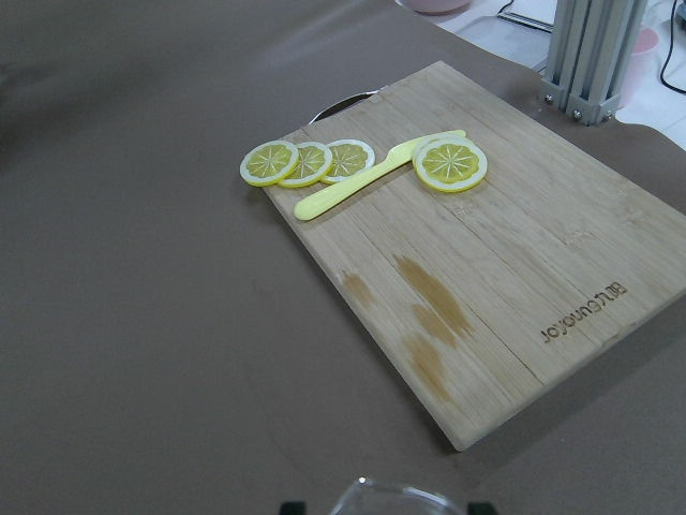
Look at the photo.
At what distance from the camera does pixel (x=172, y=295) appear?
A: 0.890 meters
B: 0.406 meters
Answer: B
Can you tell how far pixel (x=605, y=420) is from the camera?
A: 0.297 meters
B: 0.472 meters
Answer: A
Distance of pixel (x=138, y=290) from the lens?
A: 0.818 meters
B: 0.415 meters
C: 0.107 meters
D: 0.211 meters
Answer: B
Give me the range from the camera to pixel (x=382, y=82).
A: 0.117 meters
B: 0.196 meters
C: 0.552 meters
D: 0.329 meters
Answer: C
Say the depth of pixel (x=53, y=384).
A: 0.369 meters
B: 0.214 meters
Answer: A
